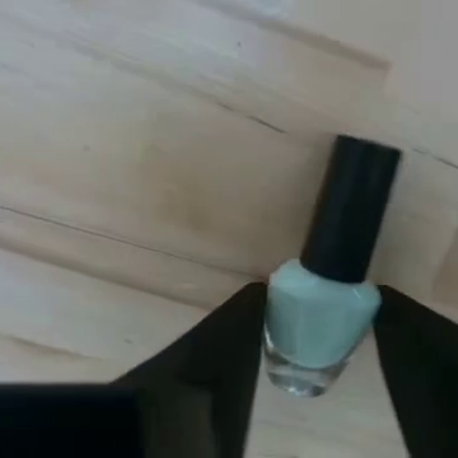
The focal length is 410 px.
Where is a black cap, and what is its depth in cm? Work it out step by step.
Position in the image: (353, 195)
Opposite edges: (329, 279), (369, 142)
Apparent size = sqrt((369 - 329)^2 + (279 - 142)^2) = 143 px
Actual size: about 2.8 cm
Distance from the camera = focal length * actual size / apparent size = 410 * 2.8 / 143 = 8.0 cm
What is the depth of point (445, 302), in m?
0.097
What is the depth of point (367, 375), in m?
0.103
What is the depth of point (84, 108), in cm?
8.3
